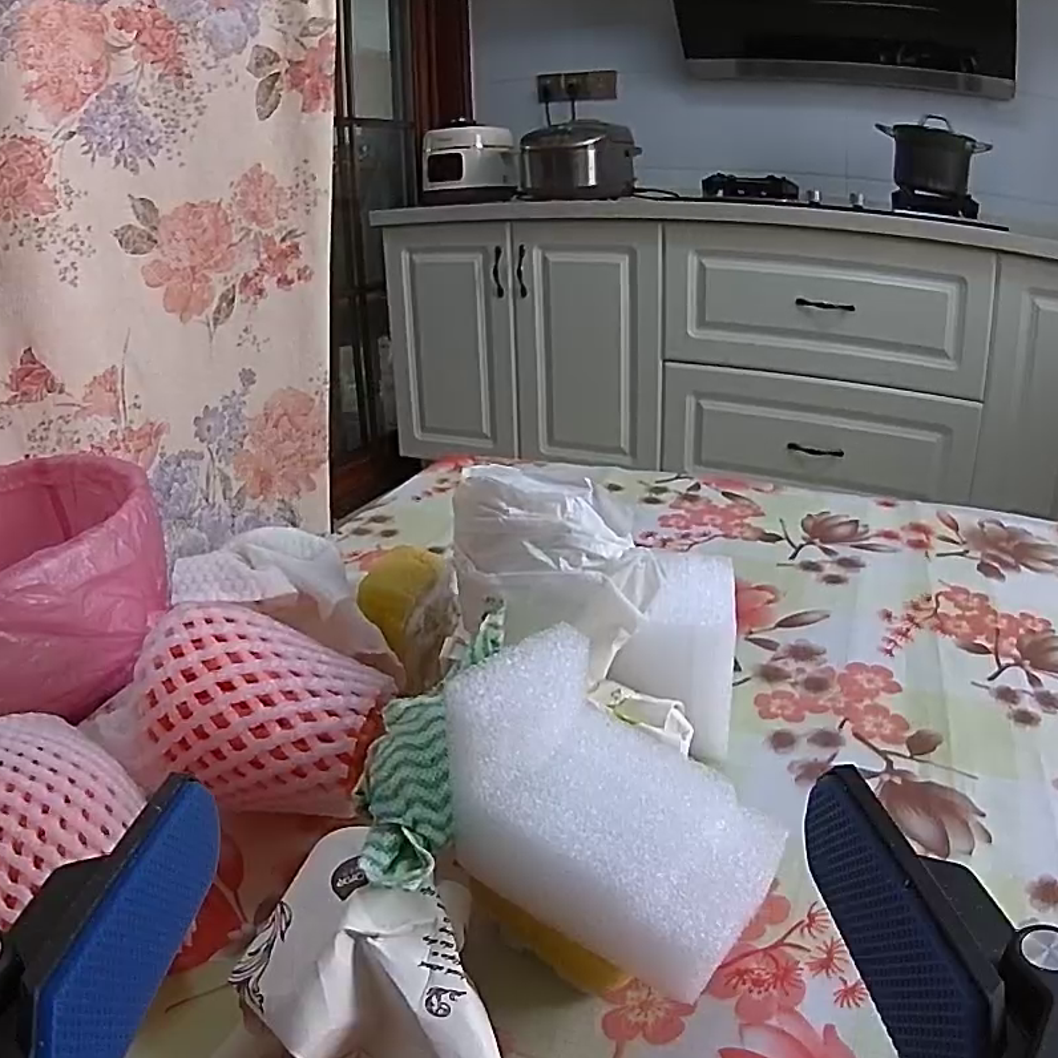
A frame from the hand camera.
<question>If crop_x is updated from the printed paper wrapper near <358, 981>'s center x to the white foam block near <624, 843>'s center x, does the crop move toward the right or left?
[1] right [2] left</question>
<answer>1</answer>
<question>To slide the printed paper wrapper until it touches the white foam block near <624, 843>, which way, left or right, must the printed paper wrapper be pushed as seen in the image?
[1] left [2] right</question>
<answer>2</answer>
<question>On which side should I place a label so it stays clear of the pink bag near <17, 585>, right or left?
[1] right [2] left</question>
<answer>1</answer>
